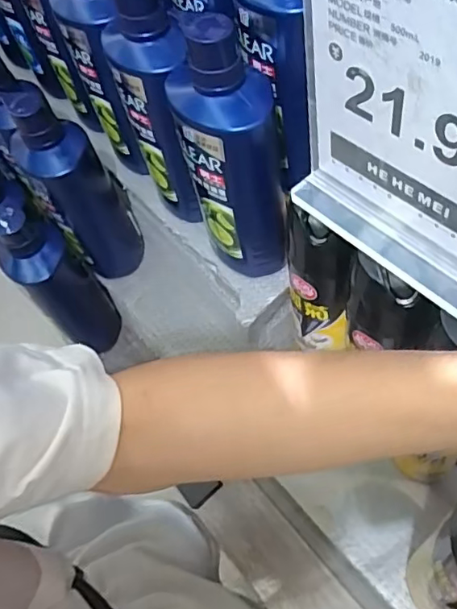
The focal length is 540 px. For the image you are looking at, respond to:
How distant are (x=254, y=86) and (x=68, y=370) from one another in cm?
23.2

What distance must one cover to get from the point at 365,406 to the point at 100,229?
422 millimetres

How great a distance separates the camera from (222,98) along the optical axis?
1.161 feet

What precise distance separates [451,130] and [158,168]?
0.988 feet

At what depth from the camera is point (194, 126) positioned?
0.360 metres

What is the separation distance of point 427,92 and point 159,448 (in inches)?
8.71

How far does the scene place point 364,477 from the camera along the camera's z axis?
20.99 inches

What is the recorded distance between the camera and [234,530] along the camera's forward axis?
0.573m

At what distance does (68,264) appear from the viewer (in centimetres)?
61.0

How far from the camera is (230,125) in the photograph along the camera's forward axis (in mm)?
345

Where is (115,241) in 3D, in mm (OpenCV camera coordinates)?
(-123, -73, 612)

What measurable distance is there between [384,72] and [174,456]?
22.2 centimetres

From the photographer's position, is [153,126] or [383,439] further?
[153,126]

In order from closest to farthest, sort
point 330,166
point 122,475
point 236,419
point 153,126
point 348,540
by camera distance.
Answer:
point 236,419
point 122,475
point 330,166
point 153,126
point 348,540

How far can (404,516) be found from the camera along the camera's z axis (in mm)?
513

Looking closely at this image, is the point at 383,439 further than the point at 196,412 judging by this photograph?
No

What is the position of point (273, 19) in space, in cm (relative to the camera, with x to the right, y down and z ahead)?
(3.0, -19.0, 33.8)

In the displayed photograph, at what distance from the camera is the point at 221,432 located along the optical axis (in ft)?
0.898

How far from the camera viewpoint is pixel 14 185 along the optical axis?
2.088ft

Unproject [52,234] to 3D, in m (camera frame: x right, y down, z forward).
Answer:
(-0.179, -0.076, 0.576)

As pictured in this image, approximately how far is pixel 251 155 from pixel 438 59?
0.253 m

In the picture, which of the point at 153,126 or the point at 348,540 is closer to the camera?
the point at 153,126

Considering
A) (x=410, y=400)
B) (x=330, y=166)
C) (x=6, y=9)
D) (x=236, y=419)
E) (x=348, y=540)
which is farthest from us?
(x=6, y=9)
